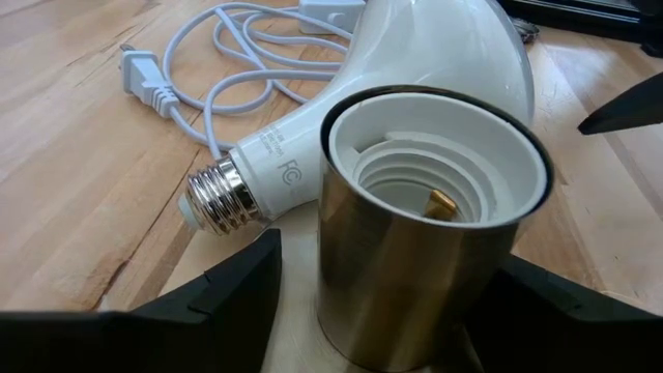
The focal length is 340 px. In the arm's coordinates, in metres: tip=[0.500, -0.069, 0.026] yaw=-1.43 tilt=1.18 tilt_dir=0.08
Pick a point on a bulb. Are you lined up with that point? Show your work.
Bulb: pixel (431, 42)
Where the gripper would land if it went straight down: (365, 248)
Gap right in the picture ≈ 0.018 m
Gap up in the picture ≈ 0.053 m
Picture right, in the arm's axes = (cos(yaw), sin(yaw)) = (cos(-1.43), sin(-1.43)) = (0.140, -0.990)
Picture up, in the arm's axes = (-sin(yaw), cos(yaw)) = (0.990, 0.140)
Move = gap right * picture right + gap up * picture up = 0.018 * (0.140, -0.990) + 0.053 * (0.990, 0.140) = (0.055, -0.010) m
Target = tip + move = (0.500, -0.069) + (0.055, -0.010) = (0.555, -0.079) m
Distance to move = sqrt(0.055^2 + (-0.010)^2) = 0.056 m
Lined up (within 0.02 m)? 0.056 >= 0.02, so no
